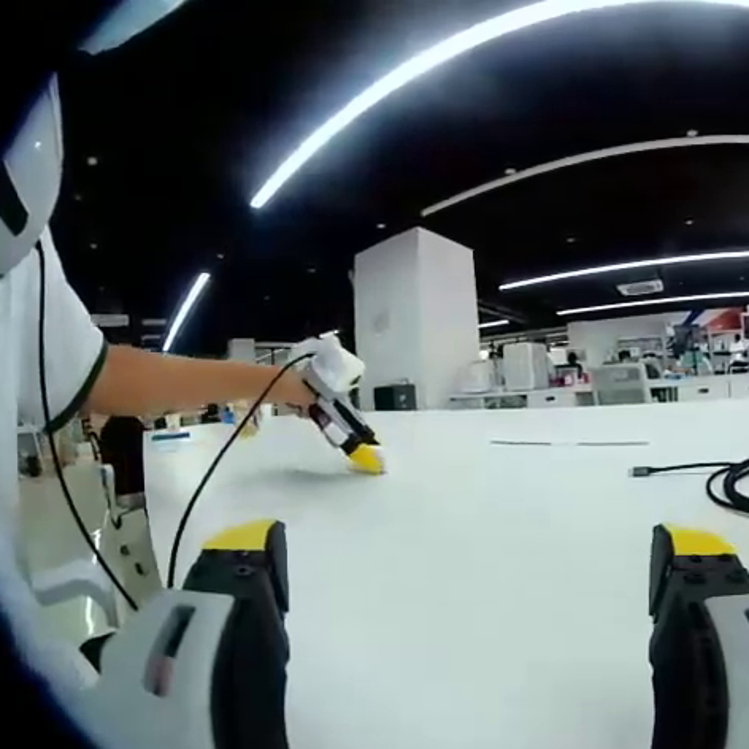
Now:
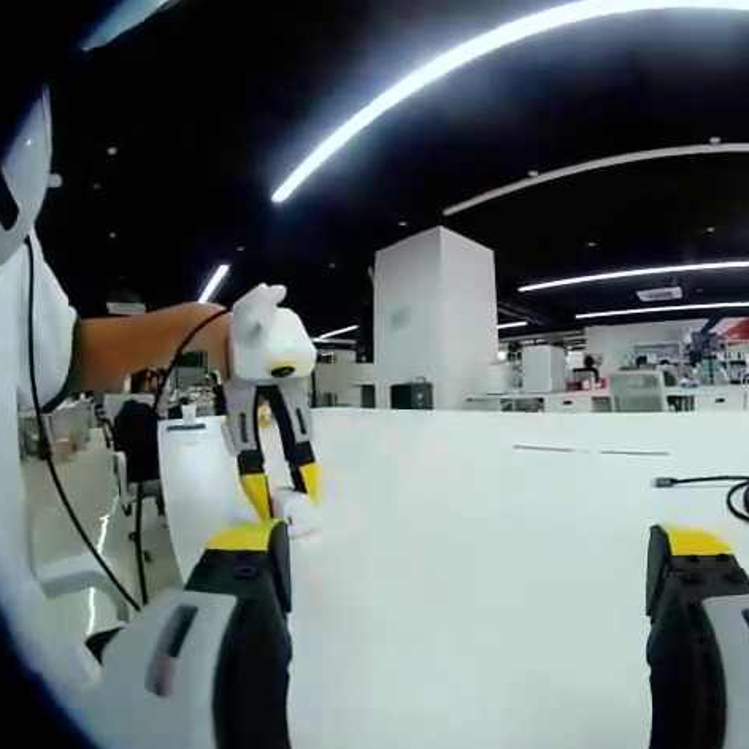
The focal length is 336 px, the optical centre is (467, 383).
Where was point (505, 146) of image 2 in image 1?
[482, 145]
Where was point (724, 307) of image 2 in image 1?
[706, 298]
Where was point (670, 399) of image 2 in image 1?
[653, 391]
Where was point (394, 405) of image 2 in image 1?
[377, 407]
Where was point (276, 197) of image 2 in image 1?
[257, 200]
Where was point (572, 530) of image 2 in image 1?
[544, 522]
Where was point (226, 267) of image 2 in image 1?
[206, 275]
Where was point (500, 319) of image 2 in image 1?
[481, 318]
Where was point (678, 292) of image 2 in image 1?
[659, 285]
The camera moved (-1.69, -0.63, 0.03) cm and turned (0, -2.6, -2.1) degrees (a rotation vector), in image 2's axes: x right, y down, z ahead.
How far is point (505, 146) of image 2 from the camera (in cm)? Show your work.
Same point in image 1: (482, 145)
Lens distortion: too large to triangulate
Depth: about 225.7 cm
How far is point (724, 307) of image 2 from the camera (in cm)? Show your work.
Same point in image 1: (706, 298)
Lens distortion: too large to triangulate
Depth: about 457.4 cm
